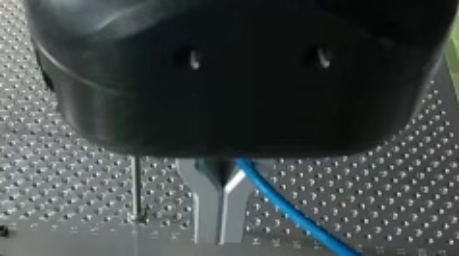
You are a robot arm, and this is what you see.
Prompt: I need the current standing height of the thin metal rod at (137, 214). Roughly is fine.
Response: Roughly 68 millimeters

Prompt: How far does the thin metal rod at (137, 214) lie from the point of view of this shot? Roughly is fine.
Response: Roughly 587 millimeters

